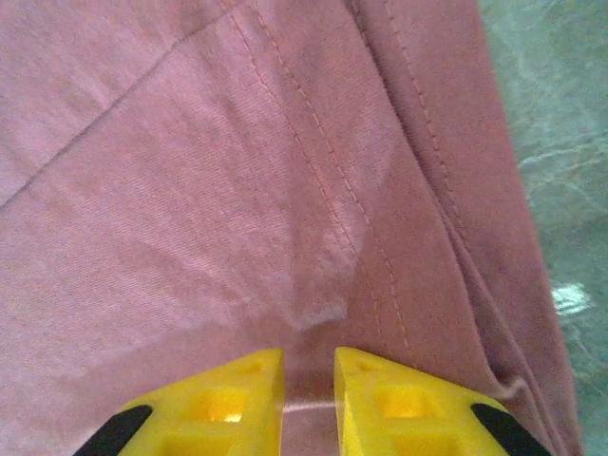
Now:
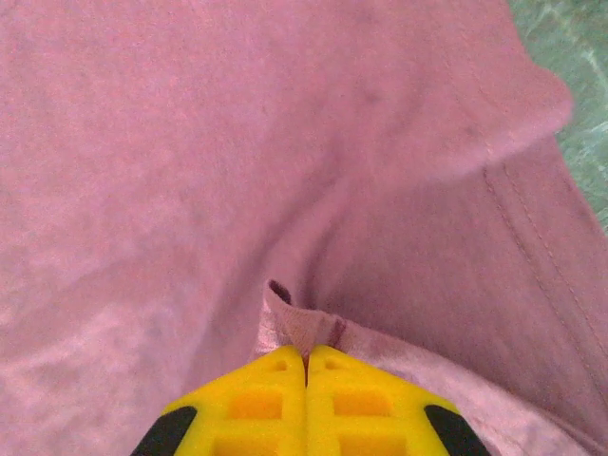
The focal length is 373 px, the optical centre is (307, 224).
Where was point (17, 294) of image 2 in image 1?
out of view
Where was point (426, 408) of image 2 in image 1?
on the gripper
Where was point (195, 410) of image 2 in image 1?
on the gripper
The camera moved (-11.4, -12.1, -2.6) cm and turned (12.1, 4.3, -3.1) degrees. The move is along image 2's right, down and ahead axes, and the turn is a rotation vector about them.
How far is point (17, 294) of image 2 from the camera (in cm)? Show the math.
In image 1: out of view, so can't triangulate
Depth by eye ≈ 14.5 cm
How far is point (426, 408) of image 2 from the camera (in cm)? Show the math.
In image 1: it moves with the camera, so can't triangulate
Depth by eye ≈ 6.2 cm
